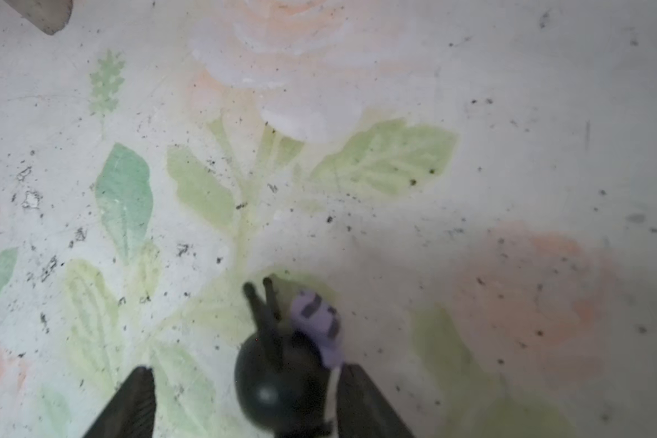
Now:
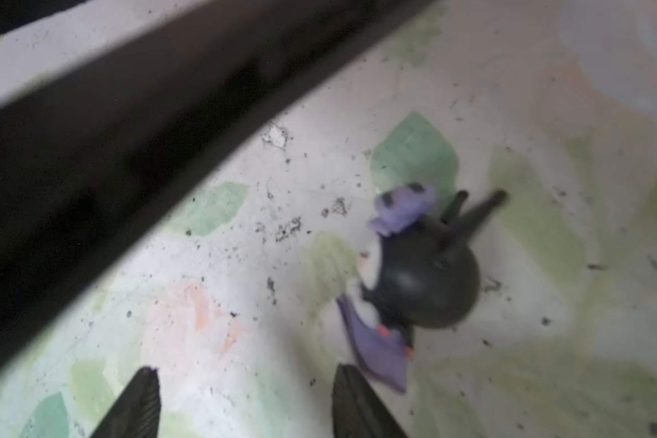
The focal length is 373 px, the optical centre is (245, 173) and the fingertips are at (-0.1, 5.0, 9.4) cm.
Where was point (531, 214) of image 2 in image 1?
[197, 185]
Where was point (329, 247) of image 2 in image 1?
[77, 270]
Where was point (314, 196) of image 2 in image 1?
[62, 235]
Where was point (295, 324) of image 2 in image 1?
[63, 341]
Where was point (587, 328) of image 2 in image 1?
[243, 252]
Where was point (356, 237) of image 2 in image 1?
[94, 254]
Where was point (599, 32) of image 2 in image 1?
[214, 42]
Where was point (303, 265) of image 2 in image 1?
[62, 292]
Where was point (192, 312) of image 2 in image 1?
out of view
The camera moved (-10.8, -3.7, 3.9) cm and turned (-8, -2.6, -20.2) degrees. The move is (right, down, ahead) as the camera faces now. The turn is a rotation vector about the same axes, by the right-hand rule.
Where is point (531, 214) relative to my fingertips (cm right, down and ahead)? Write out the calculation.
In image 1: (197, 185)
Lens distortion: small
Without the rotation = (197, 185) rotated by (8, 2.6, 20.2) degrees = (221, 119)
Disparity in x = 221 - 531 = -310 px
Pixels from centre = 221 - 245 = -24 px
Depth = (focal length * move right - pixels from centre * move ahead) / disparity = (373 * (-10.8) - (-24) * 3.9) / (-310) = (-4028.4 - (-93.6)) / (-310) = -3934.8 / (-310) = 12.7 cm
Right of the camera = (x - centre x) * depth / focal length = (531 - 245) * 12.7 / 373 = 9.7 cm
Down from the camera = (y - centre y) * depth / focal length = (214 - 173) * 12.7 / 373 = 1.4 cm
Offset = (right, down, depth) - fingertips = (9.7, 1.4, 12.7) - (-0.1, 5.0, 9.4) = (9.8, -3.6, 3.3) cm
Between the fingers? no
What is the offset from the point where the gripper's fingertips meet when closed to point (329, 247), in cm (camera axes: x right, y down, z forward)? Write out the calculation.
In image 1: (77, 270)
Lens distortion: small
Without the rotation = (77, 270) rotated by (8, 2.6, 20.2) degrees = (86, 157)
Disparity in x = 86 - 329 = -243 px
Pixels from centre = 86 - 245 = -159 px
Depth = (focal length * move right - pixels from centre * move ahead) / disparity = (373 * (-10.8) - (-159) * 3.9) / (-243) = (-4028.4 - (-620.1)) / (-243) = -3408.3 / (-243) = 14.0 cm
Right of the camera ≈ 3.1 cm
Down from the camera ≈ 2.6 cm
Offset = (right, down, depth) - fingertips = (3.1, 2.6, 14.0) - (-0.1, 5.0, 9.4) = (3.2, -2.4, 4.6) cm
Between the fingers? no
